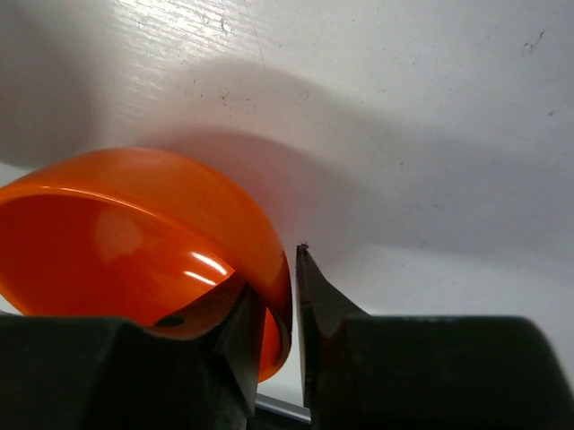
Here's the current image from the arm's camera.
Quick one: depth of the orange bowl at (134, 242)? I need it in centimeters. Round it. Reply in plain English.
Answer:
In this image, the depth of the orange bowl at (134, 242) is roughly 17 cm.
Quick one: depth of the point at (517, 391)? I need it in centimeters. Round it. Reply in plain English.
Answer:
In this image, the depth of the point at (517, 391) is roughly 3 cm.
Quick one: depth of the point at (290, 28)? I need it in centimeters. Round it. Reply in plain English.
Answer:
In this image, the depth of the point at (290, 28) is roughly 11 cm.
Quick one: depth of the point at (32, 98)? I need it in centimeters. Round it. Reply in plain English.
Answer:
In this image, the depth of the point at (32, 98) is roughly 14 cm.
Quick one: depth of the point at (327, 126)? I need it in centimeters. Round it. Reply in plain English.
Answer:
In this image, the depth of the point at (327, 126) is roughly 13 cm.
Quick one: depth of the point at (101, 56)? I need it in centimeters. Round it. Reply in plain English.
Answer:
In this image, the depth of the point at (101, 56) is roughly 13 cm.
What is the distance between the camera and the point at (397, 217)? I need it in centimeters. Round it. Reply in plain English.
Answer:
The point at (397, 217) sits 15 cm from the camera.
